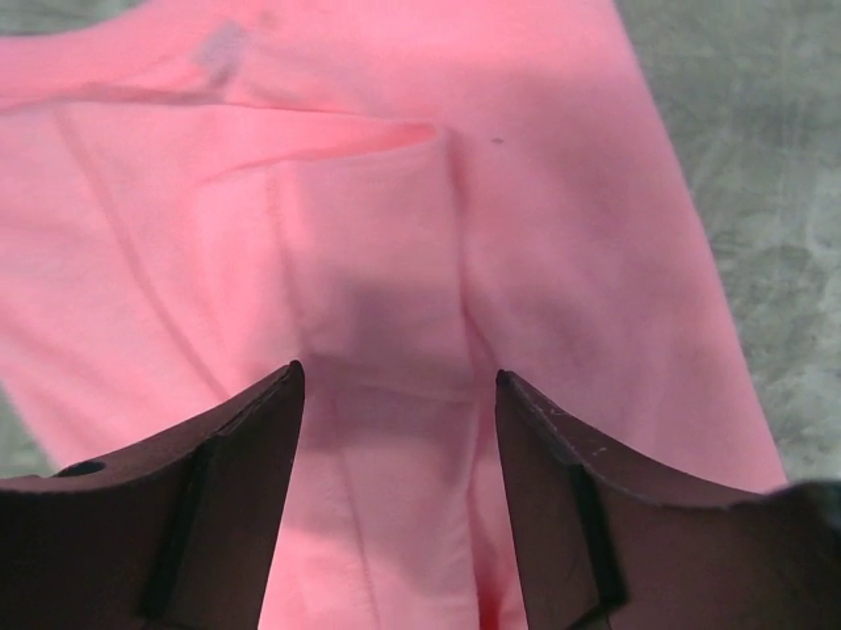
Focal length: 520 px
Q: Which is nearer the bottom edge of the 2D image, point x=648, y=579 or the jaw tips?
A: Point x=648, y=579.
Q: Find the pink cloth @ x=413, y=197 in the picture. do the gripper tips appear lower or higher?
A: Lower.
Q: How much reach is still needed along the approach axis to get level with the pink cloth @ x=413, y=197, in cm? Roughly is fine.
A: ~3 centimeters.
